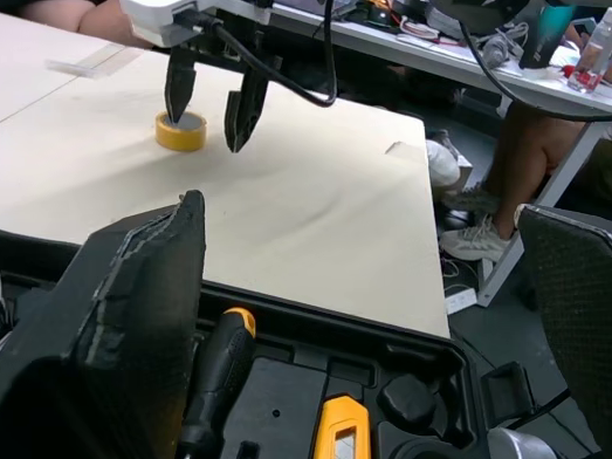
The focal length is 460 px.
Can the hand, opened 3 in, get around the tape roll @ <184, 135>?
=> Yes
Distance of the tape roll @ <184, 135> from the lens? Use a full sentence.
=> Looking through the camera, the tape roll @ <184, 135> is about 16.0 in away.
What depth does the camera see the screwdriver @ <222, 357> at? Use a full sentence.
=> From the lens, the screwdriver @ <222, 357> is about 8.8 in away.
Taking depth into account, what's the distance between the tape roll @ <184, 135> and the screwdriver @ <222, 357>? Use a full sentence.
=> As the crow flies, the tape roll @ <184, 135> to the screwdriver @ <222, 357> is 10.0 in.
